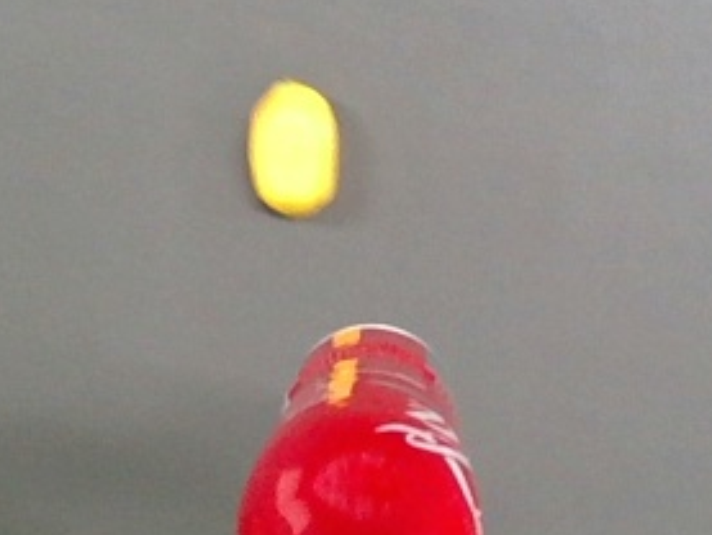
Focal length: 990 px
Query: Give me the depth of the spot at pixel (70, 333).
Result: About 68.6 centimeters
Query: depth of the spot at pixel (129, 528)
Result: About 70.4 centimeters
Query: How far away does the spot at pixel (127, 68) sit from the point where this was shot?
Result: About 65.7 centimeters
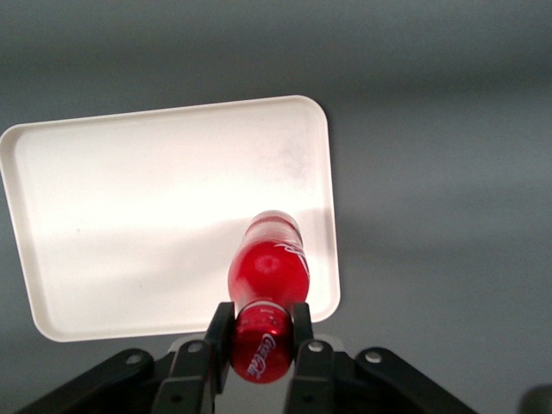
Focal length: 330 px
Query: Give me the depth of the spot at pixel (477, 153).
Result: About 38.3 centimeters
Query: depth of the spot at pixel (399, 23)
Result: About 36.4 centimeters
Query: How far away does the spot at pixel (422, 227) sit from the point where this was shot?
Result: About 39.5 centimeters
